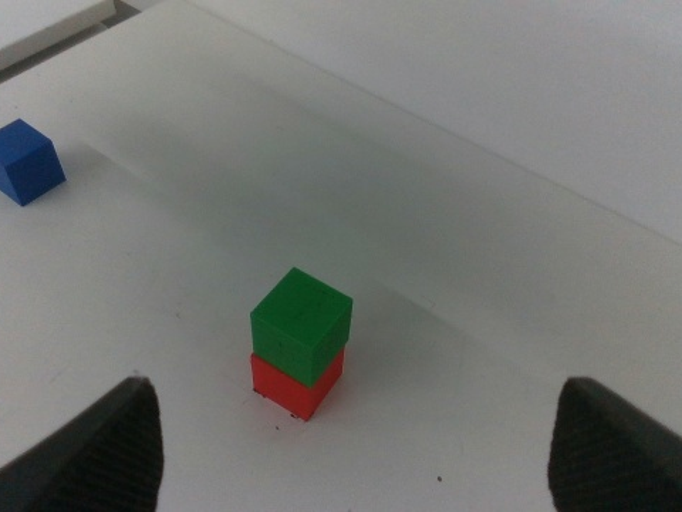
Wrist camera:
1. Can you tell how far the surface at (x=448, y=117) is from the camera? Use mm. Answer in a sentence.
The distance from the camera to the surface at (x=448, y=117) comes out to 700 millimeters.
2. Depth of the surface at (x=506, y=292) from the viewer? Use mm. Answer in a sentence.
The z-distance from the camera to the surface at (x=506, y=292) is 566 millimeters.
3. Give the depth of the surface at (x=316, y=138) relative to the camera. Use mm. Answer in a sentence.
As far as I can tell, the surface at (x=316, y=138) is 668 millimeters from the camera.
4. I'd like to know how much farther the surface at (x=120, y=125) is than the surface at (x=195, y=406) from where the camera is. Use mm. Answer in a sentence.
Compared with the surface at (x=195, y=406), the surface at (x=120, y=125) is farther from the lens by 187 millimeters.
5. Measure the surface at (x=564, y=90) to the surface at (x=448, y=117), straight line. Use mm. Answer in a sentence.
The actual distance between the surface at (x=564, y=90) and the surface at (x=448, y=117) is close to 134 millimeters.
6. Estimate the distance from the camera to the surface at (x=564, y=90). Use mm. Answer in a sentence.
Relative to the camera, the surface at (x=564, y=90) sits at a depth of 602 millimeters.
7. Along the viewing direction, how far away is the surface at (x=138, y=165)? Use mm. Answer in a sentence.
Relative to the camera, the surface at (x=138, y=165) sits at a depth of 626 millimeters.
